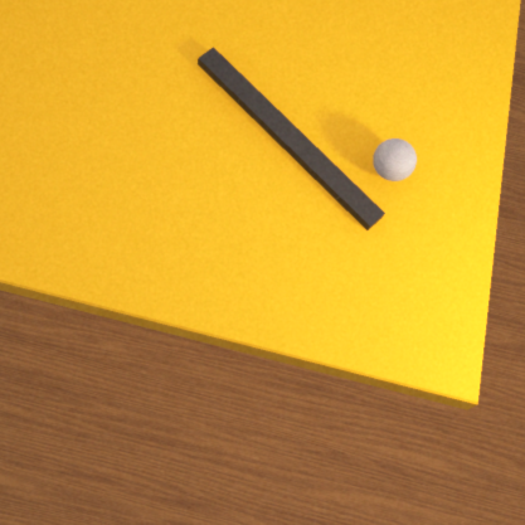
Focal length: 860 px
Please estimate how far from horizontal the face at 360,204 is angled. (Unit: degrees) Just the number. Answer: 1
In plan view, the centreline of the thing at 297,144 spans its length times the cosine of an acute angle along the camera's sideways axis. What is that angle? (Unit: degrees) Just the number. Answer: 46
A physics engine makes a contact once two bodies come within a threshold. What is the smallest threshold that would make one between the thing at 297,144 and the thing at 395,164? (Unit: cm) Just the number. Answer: 2.5
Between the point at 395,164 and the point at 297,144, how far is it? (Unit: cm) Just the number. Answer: 10.0
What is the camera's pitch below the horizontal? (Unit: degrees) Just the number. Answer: 68
